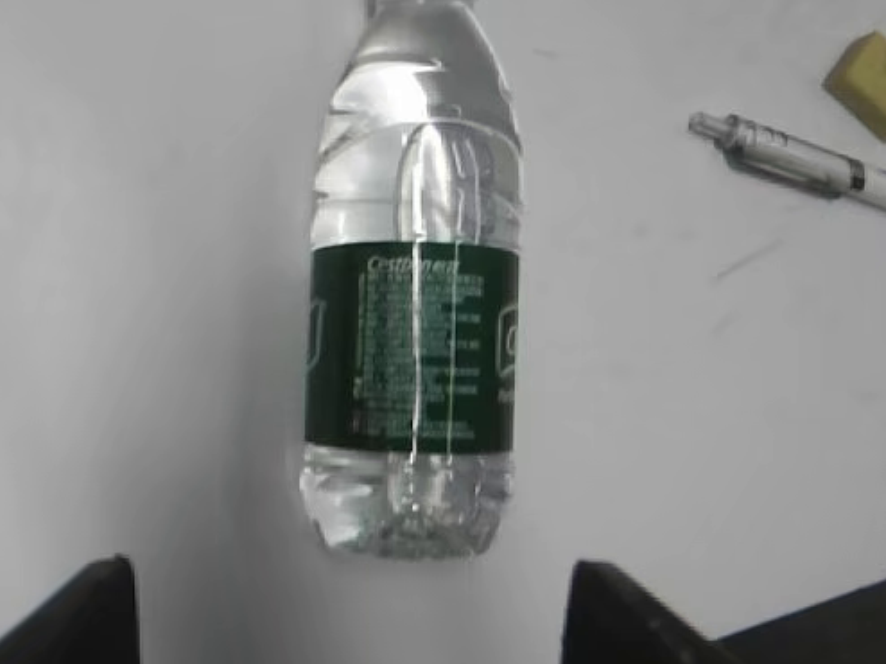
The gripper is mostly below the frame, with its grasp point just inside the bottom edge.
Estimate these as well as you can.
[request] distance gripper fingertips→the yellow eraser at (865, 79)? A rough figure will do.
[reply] About 28 centimetres
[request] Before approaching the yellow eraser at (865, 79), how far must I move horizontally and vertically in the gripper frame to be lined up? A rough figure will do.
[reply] Right by 17 centimetres, up by 7 centimetres
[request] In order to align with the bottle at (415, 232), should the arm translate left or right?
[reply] Right
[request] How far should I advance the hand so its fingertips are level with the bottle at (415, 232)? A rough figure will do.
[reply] About 12 centimetres
